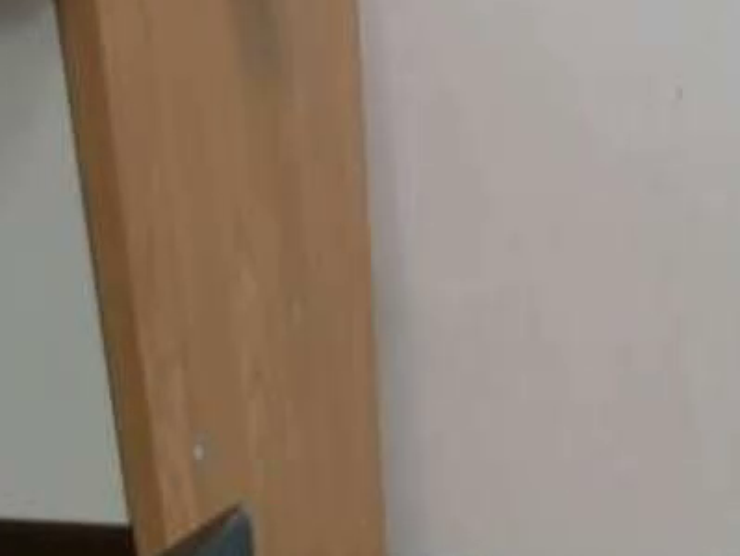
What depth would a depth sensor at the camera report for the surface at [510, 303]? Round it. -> Around 0.65 metres
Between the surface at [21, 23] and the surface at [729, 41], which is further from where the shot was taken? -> The surface at [729, 41]
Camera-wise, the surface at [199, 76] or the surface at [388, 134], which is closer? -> The surface at [199, 76]
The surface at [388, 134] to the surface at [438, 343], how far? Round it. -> Around 0.12 metres
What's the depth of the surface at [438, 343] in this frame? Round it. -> Around 0.67 metres
